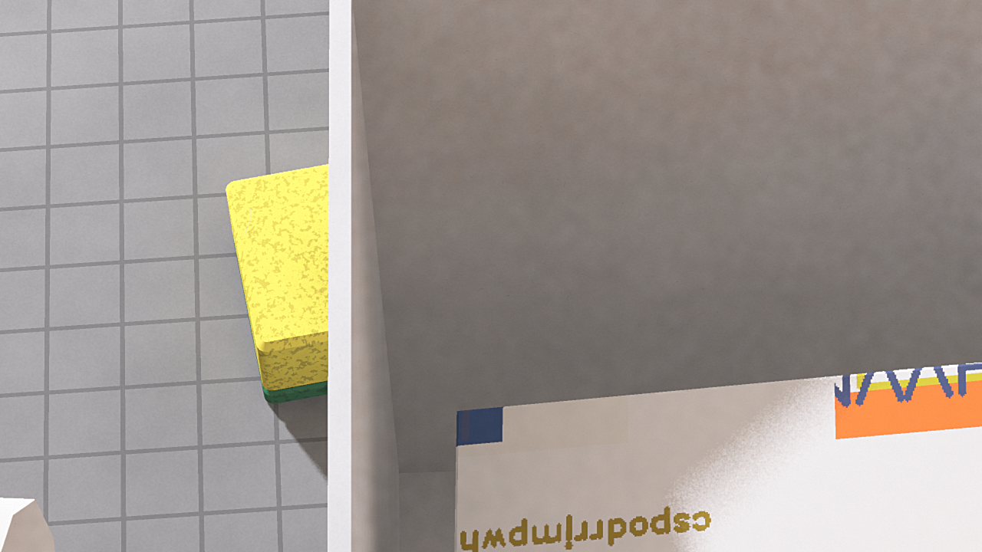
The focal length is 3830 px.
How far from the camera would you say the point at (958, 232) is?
approximately 38.1 inches
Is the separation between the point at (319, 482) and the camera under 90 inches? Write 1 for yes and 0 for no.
1
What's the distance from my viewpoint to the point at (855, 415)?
approximately 34.2 inches
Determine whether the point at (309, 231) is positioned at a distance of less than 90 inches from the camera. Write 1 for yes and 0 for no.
1
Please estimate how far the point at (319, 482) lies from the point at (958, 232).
approximately 7.9 inches
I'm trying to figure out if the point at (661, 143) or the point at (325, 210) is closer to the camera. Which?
the point at (661, 143)
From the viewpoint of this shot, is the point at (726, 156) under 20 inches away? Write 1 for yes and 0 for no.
0
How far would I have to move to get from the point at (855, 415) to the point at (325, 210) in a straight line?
approximately 9.8 inches
